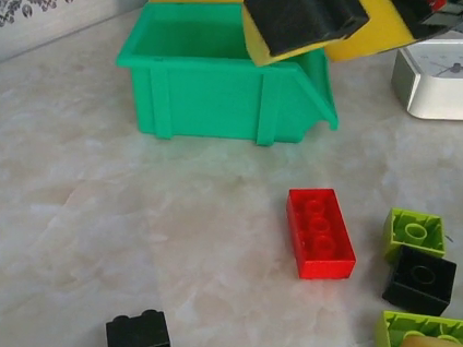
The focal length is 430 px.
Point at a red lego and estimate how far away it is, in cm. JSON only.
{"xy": [323, 251], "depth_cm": 27.1}
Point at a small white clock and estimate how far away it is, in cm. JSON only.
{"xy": [444, 79], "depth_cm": 36.4}
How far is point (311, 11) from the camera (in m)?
0.212
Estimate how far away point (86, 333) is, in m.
0.262
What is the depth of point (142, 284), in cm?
28.4
